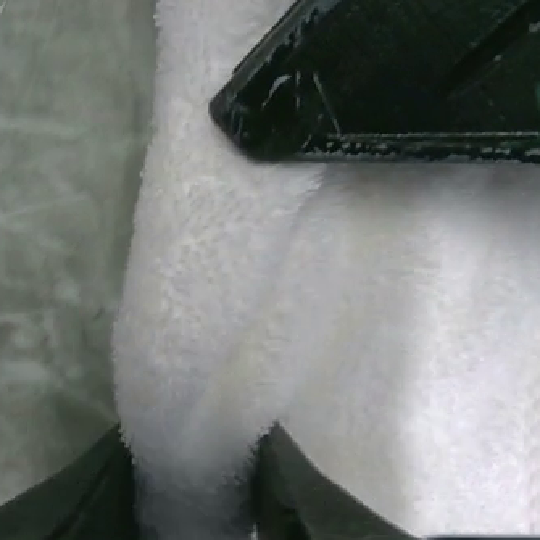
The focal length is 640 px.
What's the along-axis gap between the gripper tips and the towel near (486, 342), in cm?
1.1 cm
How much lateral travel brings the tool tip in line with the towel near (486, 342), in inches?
Right: 2.5 in
